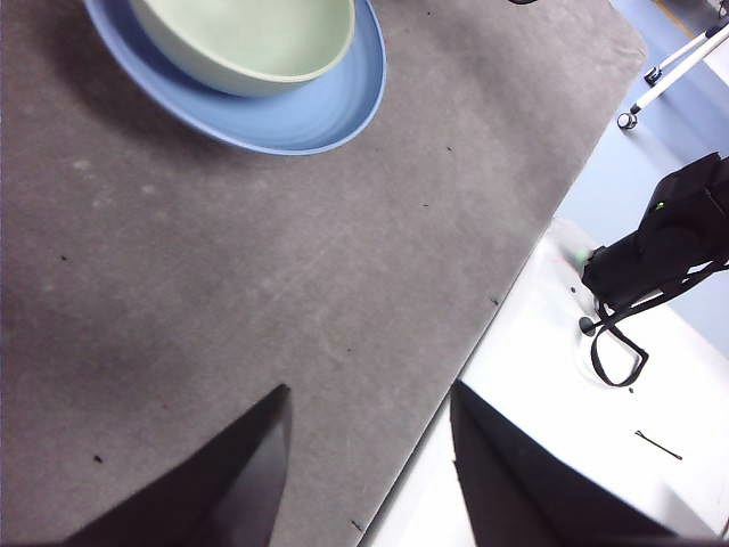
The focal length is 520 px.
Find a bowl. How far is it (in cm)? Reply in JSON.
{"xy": [245, 39], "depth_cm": 40.4}
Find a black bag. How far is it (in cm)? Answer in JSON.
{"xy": [666, 239], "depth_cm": 42.3}
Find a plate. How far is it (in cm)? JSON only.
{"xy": [309, 108], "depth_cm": 39.6}
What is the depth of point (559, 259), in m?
0.522
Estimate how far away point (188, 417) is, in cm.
31.4
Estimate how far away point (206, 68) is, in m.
0.321
